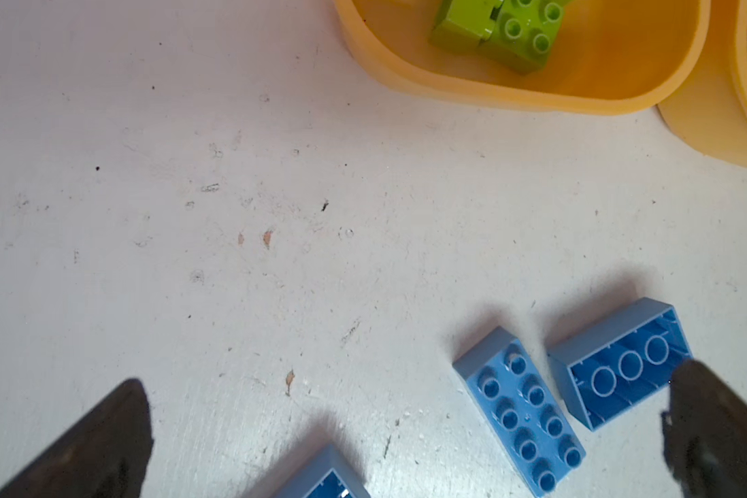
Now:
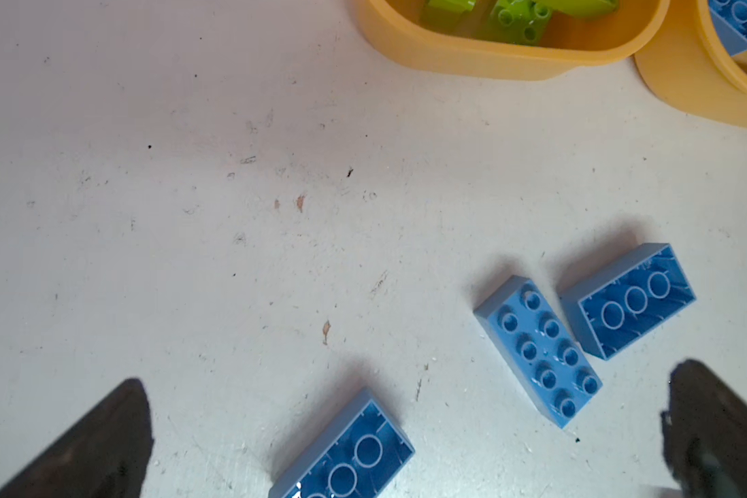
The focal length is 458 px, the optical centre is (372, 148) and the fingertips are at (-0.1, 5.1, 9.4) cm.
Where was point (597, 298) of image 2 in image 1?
[588, 362]
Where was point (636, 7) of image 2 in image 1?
[666, 43]
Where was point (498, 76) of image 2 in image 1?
[500, 105]
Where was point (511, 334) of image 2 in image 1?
[491, 400]
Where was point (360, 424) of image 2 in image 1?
[320, 492]
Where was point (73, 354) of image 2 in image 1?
[6, 398]
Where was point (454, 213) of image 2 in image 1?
[438, 255]
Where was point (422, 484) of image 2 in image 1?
out of view
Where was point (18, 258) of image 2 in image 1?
out of view
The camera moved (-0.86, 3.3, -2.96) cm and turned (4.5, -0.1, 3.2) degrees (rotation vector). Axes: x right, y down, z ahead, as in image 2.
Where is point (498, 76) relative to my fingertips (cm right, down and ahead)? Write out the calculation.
Same point in image 1: (500, 105)
Lens distortion: small
Without the rotation = (500, 105) rotated by (-4.5, 0.1, -3.2) degrees = (499, 134)
Shift in y = 134 - 76 = 58 px
Pixels from centre = 134 - 148 = -14 px
Depth = (focal length * move down - pixels from centre * move ahead) / shift = (458 * 3.3 - (-14) * (-2.96)) / 58 = (1511.4 - 41.44) / 58 = 1469.96 / 58 = 25.3 cm
Right of the camera: about 7.0 cm
Down from the camera: about -3.7 cm
From the fingertips = (right, down, depth) - fingertips = (7.0, -3.7, 25.3) - (-0.1, 5.1, 9.4) = (7.1, -8.8, 15.9) cm
Would closing now pinch that exact spot? no
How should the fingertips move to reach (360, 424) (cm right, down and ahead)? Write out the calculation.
Same point in image 1: (320, 492)
Lens distortion: small
Without the rotation = (320, 492) rotated by (-4.5, 0.1, -3.2) degrees = (339, 554)
Shift in y = 554 - 424 = 130 px
Pixels from centre = 554 - 148 = 406 px
Depth = (focal length * move down - pixels from centre * move ahead) / shift = (458 * 3.3 - 406 * (-2.96)) / 130 = (1511.4 - (-1201.76)) / 130 = 2713.16 / 130 = 20.9 cm
Right of the camera: about -0.5 cm
Down from the camera: about 11.8 cm
From the fingertips = (right, down, depth) - fingertips = (-0.5, 11.8, 20.9) - (-0.1, 5.1, 9.4) = (-0.4, 6.7, 11.5) cm
Would closing now pinch that exact spot? no
